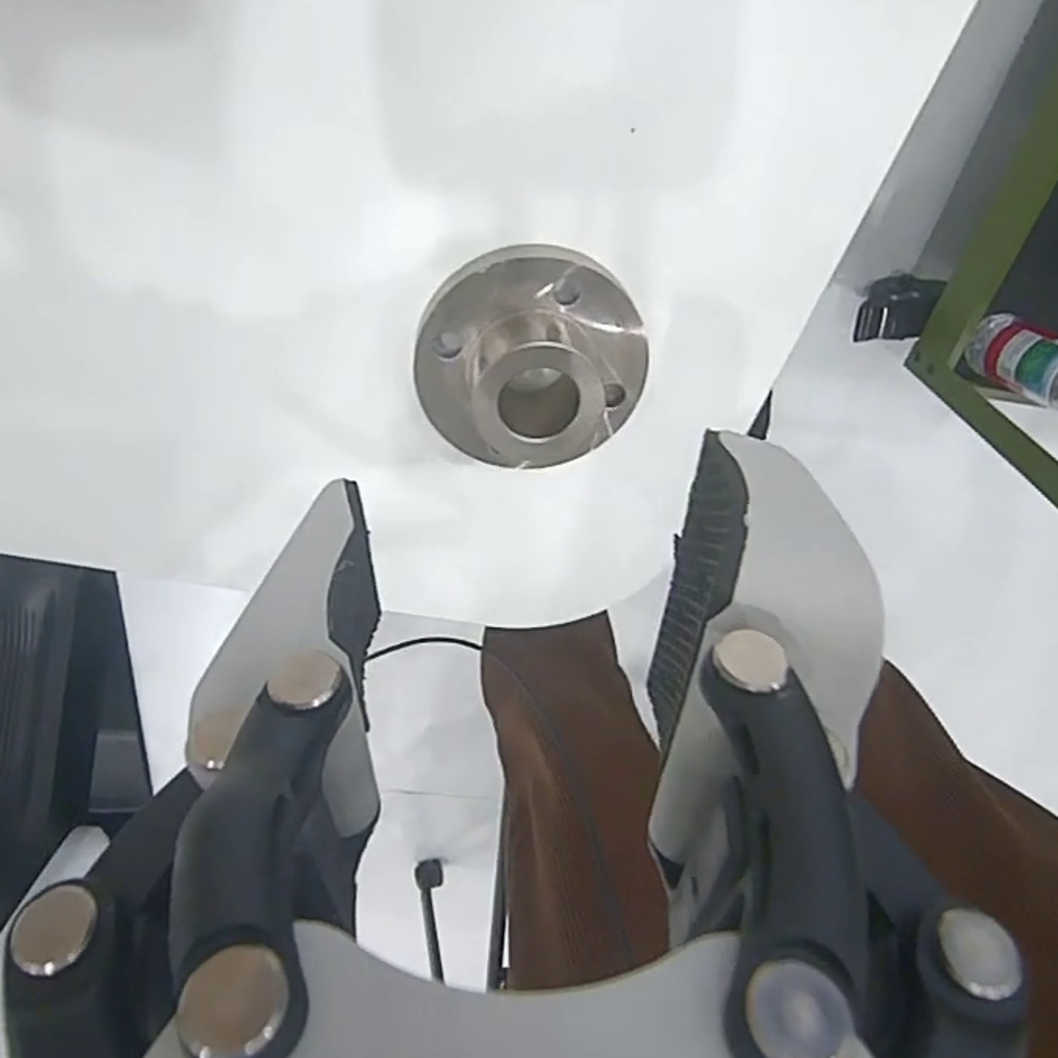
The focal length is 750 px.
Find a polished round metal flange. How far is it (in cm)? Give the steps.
Pixel: (531, 347)
Edges: (414, 356), (648, 356)
Size in pixels = 648 - 414 = 234 px
Real size: about 5.4 cm
Depth = focal length * real size / size in pixels = 750 * 5.4 / 234 = 17.3 cm
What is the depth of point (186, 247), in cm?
15.9
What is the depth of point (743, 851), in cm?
7.1
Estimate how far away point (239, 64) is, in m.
0.140
